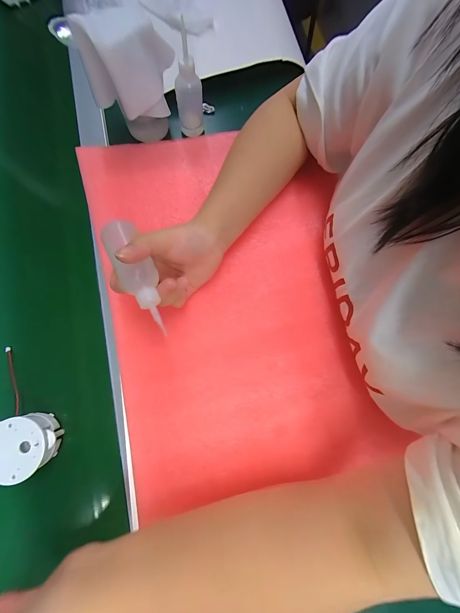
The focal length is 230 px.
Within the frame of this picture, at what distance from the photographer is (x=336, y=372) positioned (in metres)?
0.285

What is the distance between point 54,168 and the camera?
747 millimetres

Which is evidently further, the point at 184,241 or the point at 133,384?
the point at 133,384

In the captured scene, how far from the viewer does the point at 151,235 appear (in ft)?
0.675

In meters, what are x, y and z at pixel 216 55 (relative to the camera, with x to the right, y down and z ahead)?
(-0.029, -0.526, 0.473)

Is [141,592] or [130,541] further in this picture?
[130,541]

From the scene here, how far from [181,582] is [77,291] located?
1126mm

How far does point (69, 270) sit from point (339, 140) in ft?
3.553

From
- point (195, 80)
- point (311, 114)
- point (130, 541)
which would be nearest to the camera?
point (130, 541)

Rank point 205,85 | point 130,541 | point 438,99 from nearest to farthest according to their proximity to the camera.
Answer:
1. point 438,99
2. point 130,541
3. point 205,85

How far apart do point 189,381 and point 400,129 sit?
31.4 cm

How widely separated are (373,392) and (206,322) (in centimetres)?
20.3

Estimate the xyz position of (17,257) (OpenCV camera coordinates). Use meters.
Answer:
(-0.807, -0.188, 0.857)

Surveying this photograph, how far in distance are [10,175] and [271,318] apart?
39.13 inches

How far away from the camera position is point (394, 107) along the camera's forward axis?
19.0 centimetres

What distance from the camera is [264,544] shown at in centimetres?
18.9

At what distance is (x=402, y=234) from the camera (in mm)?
190

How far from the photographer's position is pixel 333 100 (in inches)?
9.13

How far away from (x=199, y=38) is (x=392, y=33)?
358 mm

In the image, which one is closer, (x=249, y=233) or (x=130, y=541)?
(x=130, y=541)

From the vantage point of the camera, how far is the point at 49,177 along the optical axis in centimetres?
77.1

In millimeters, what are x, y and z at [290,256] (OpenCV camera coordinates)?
(83, -69, 309)

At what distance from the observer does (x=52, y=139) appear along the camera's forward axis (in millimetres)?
664
